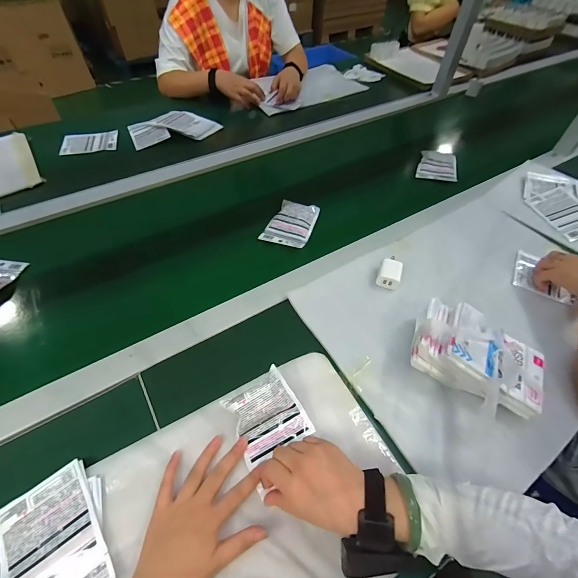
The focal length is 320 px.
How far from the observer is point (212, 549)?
0.330 meters

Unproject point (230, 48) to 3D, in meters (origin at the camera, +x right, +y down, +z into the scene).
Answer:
(-0.198, -0.820, 1.076)

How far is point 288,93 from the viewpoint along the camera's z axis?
3.244 feet

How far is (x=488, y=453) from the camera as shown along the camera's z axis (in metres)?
0.417

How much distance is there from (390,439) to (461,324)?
0.611 feet

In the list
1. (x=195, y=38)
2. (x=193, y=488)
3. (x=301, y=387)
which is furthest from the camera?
(x=195, y=38)

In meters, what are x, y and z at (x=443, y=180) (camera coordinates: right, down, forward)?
(0.386, -0.271, 0.791)

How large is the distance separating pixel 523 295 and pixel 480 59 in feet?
3.702

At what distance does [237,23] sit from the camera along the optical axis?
1.052m

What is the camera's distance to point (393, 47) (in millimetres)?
1209

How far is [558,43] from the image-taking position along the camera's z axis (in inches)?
61.04

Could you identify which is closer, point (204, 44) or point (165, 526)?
point (165, 526)

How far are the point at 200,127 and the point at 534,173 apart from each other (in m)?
0.867

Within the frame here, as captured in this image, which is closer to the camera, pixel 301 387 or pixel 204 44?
pixel 301 387

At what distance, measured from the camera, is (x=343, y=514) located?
0.328 meters

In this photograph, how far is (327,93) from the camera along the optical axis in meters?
1.056

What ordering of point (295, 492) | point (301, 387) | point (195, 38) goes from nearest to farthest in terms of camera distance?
1. point (295, 492)
2. point (301, 387)
3. point (195, 38)

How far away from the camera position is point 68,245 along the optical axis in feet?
2.438

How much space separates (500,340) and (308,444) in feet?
0.988

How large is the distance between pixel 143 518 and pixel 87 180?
74.1cm

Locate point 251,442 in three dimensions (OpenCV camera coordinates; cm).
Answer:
(-4.9, 20.1, 41.4)

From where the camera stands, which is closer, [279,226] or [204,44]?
[279,226]

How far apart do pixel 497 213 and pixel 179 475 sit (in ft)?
2.565
